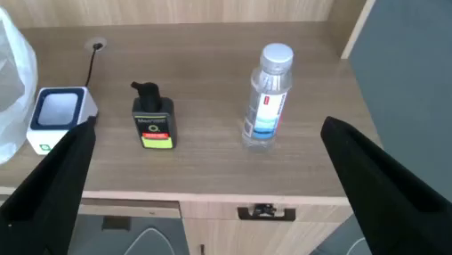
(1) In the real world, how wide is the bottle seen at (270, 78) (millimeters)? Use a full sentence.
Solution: Width-wise, the bottle seen at (270, 78) comes in at 46 mm.
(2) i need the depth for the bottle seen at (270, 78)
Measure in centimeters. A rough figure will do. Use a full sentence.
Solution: From the viewpoint of this photo, the bottle seen at (270, 78) is 35 cm away.
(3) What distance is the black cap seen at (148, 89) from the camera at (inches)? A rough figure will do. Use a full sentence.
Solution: From where the picture was taken, the black cap seen at (148, 89) is about 16 in away.
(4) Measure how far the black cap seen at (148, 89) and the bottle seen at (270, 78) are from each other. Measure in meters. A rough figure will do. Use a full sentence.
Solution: The distance separating the black cap seen at (148, 89) and the bottle seen at (270, 78) is roughly 0.17 m.
